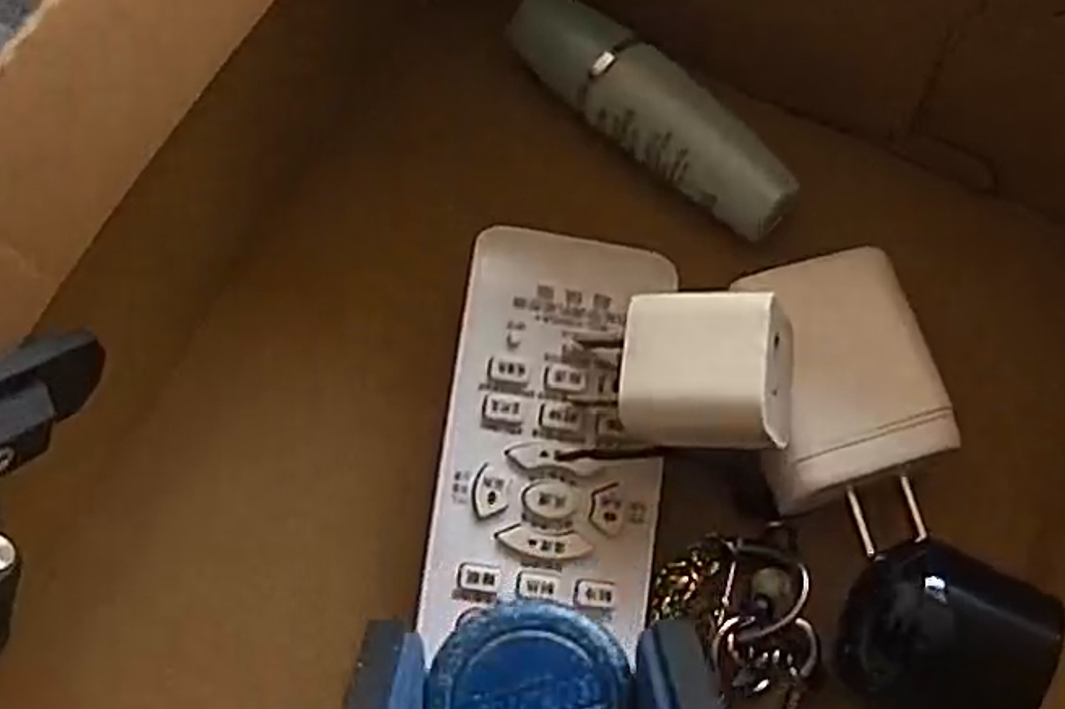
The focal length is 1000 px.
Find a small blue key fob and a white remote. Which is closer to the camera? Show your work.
Small blue key fob: pixel (526, 693), depth ≈ 11.8 cm
White remote: pixel (544, 518), depth ≈ 20.5 cm
Compare the depths: 11.8 < 20.5
Answer: small blue key fob
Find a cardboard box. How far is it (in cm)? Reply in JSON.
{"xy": [245, 145], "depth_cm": 22.8}
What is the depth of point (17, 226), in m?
0.16
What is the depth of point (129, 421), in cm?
23.6
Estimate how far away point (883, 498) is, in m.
0.22
